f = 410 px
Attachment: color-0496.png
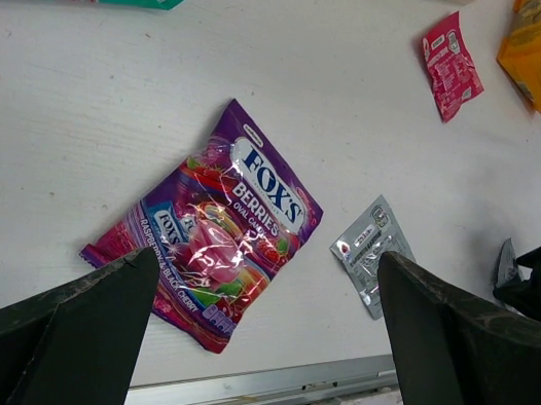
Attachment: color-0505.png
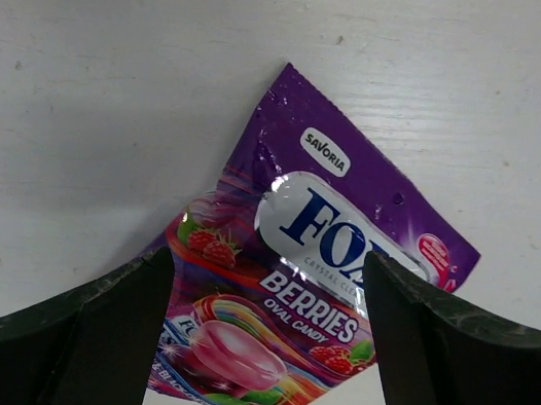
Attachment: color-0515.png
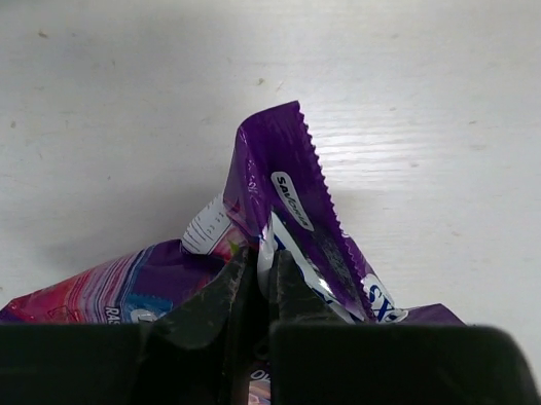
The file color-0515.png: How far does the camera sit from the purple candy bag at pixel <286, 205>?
0.132 m

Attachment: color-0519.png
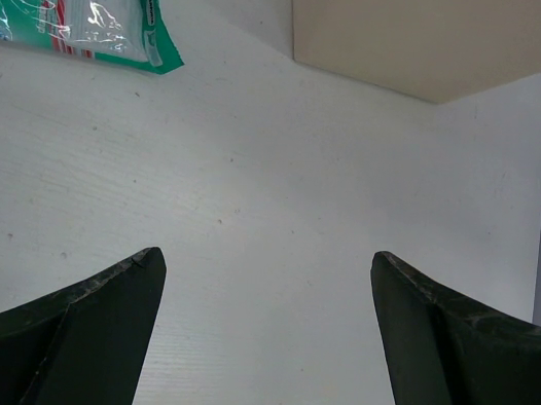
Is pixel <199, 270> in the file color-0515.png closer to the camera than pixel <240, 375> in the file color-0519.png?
yes

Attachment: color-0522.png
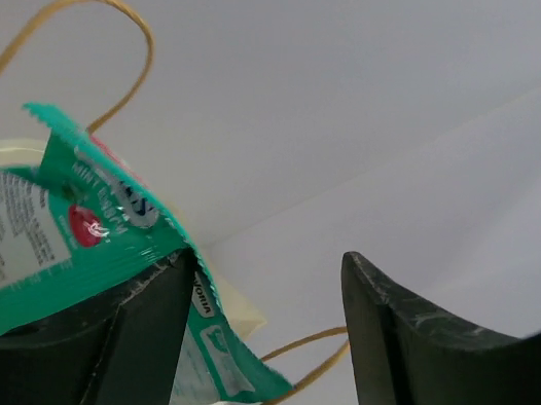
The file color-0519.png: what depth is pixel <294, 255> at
0.397 m

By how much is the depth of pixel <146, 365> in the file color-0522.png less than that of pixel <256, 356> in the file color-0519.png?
0.269 m

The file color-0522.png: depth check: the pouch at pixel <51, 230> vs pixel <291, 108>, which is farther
pixel <291, 108>

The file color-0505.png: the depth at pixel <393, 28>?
0.146 m

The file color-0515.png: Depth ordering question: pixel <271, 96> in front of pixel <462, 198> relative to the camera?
yes

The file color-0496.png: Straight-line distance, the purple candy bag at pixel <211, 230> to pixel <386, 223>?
0.220 m

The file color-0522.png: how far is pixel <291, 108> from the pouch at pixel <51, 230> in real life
0.367 m

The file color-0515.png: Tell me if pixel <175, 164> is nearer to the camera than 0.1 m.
no

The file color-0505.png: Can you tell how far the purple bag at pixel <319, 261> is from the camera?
0.160 m

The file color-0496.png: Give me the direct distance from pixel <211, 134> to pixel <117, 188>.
0.080 m

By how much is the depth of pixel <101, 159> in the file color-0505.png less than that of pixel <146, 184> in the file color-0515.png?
0.039 m

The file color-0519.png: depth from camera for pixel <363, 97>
0.465 m

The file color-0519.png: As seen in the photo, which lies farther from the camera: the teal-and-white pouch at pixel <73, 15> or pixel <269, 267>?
pixel <269, 267>

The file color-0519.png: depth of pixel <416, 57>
0.401 m

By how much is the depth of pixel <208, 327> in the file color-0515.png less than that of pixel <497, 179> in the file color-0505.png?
0.103 m

